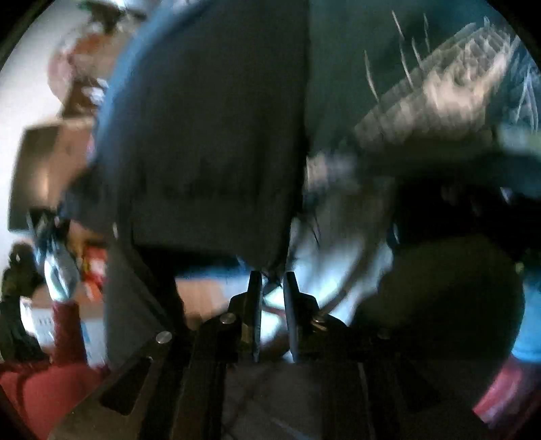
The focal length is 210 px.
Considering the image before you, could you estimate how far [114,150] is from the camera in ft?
0.919

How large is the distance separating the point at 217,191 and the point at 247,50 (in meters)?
0.123

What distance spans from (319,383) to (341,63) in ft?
0.503

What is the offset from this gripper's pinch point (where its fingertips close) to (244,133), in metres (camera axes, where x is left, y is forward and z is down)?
(0.020, 0.011, -0.104)

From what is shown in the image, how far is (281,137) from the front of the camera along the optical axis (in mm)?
133

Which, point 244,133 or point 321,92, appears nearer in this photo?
point 321,92

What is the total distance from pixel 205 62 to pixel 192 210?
5.81 inches

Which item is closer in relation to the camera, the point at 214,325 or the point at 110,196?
the point at 214,325

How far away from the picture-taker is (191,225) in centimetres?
20.5

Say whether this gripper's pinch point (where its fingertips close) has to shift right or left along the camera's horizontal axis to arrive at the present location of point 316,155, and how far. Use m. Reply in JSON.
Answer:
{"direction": "right", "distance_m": 0.030}

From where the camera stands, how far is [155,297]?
0.271 m

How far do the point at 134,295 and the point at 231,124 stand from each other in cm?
29.5

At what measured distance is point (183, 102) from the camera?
0.528 ft

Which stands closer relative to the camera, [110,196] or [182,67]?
[182,67]

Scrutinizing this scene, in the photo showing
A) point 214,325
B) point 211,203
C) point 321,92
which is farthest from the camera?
point 211,203

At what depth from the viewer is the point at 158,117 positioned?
18.4 cm

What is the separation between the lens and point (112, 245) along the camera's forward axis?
1.015 feet

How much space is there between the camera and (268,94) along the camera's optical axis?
0.123 m

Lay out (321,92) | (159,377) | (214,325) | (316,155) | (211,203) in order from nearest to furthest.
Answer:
(159,377) < (214,325) < (321,92) < (316,155) < (211,203)

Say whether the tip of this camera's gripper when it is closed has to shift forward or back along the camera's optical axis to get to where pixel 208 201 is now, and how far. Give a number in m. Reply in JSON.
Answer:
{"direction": "forward", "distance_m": 0.054}

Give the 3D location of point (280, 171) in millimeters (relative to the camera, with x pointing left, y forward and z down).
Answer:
(-7, 145, -39)

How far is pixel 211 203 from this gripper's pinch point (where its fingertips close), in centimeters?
9.6

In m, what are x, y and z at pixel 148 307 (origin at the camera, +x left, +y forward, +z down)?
(0.186, 0.262, 0.122)

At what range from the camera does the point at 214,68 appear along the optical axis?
138mm

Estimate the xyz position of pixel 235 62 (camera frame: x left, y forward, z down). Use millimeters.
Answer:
(28, 126, -131)

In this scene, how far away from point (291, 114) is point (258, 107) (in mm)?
25

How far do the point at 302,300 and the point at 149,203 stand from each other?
0.225 m
